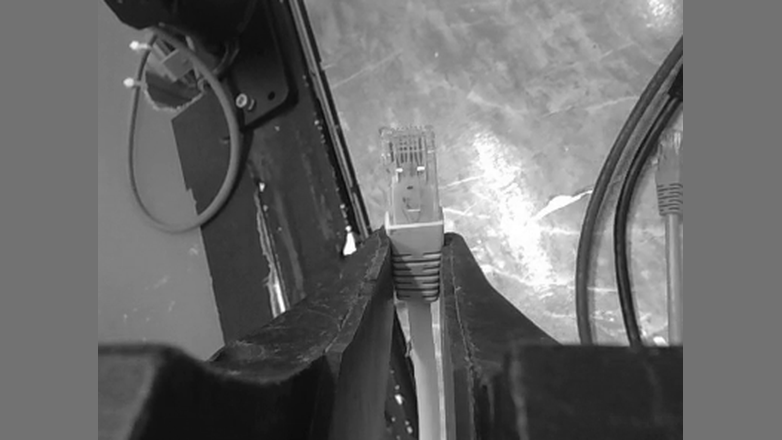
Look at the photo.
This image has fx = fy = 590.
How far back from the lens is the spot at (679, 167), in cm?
28.4 centimetres

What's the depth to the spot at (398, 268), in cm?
13.9 centimetres

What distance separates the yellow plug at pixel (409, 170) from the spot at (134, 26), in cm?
33.7 centimetres

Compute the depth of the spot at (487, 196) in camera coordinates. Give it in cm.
33.6 centimetres

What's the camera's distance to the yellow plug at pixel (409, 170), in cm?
13.2 centimetres

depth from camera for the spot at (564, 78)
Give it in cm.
32.2 centimetres

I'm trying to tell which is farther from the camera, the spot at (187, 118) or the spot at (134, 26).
The spot at (187, 118)

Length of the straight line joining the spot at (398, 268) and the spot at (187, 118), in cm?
37.7 centimetres

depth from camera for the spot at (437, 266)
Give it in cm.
13.7 centimetres

